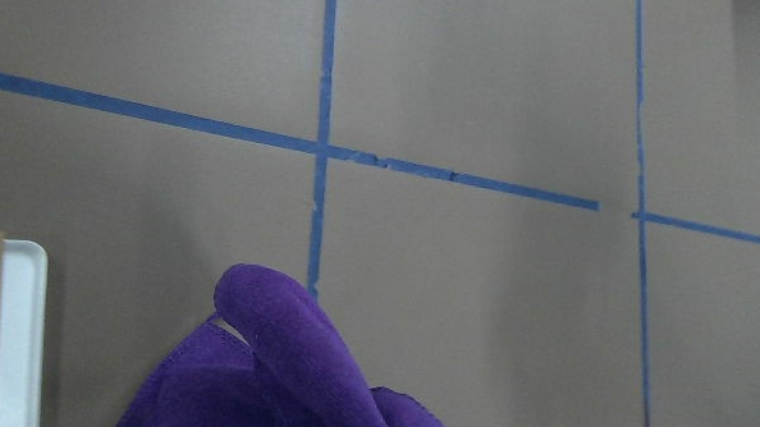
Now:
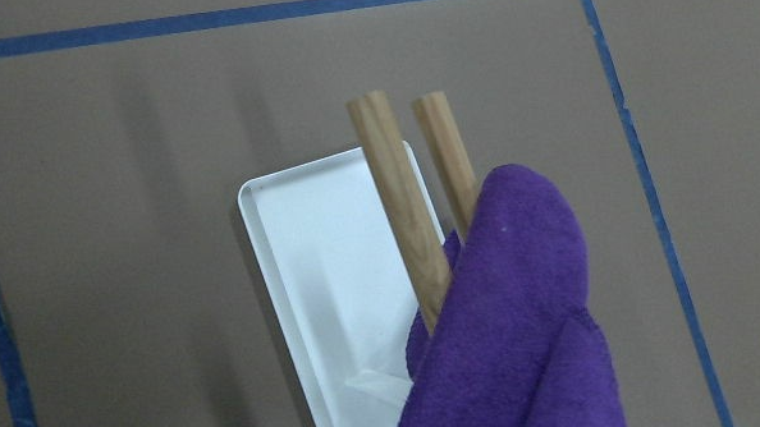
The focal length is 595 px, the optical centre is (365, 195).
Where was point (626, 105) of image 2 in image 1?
[317, 286]
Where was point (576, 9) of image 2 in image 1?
[306, 181]
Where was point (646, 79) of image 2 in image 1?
[348, 268]
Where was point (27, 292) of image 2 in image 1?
out of view
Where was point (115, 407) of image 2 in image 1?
out of view
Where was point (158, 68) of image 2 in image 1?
out of view
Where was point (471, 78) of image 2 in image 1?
[162, 209]
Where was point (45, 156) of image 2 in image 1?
out of view
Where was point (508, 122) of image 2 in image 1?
[182, 262]
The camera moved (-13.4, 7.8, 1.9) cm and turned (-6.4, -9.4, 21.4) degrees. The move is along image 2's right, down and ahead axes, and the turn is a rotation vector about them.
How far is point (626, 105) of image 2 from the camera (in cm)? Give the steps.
Same point in image 1: (317, 286)
Lens distortion: small
Without the rotation = (317, 286) rotated by (6.4, 9.4, -21.4) degrees = (437, 214)
Disparity in x = 437 - 626 = -189 px
Pixels from centre = 437 - 365 = 72 px
Depth = (focal length × move right - pixels from centre × move ahead) / disparity = (595 × (-13.4) - 72 × 1.9) / (-189) = (-7973 - 136.8) / (-189) = -8109.8 / (-189) = 42.9 cm
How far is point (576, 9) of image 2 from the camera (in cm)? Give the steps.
Same point in image 1: (306, 181)
Lens distortion: small
Without the rotation = (306, 181) rotated by (6.4, 9.4, -21.4) degrees = (388, 120)
Disparity in x = 388 - 576 = -188 px
Pixels from centre = 388 - 365 = 23 px
Depth = (focal length × move right - pixels from centre × move ahead) / disparity = (595 × (-13.4) - 23 × 1.9) / (-188) = (-7973 - 43.7) / (-188) = -8016.7 / (-188) = 42.6 cm
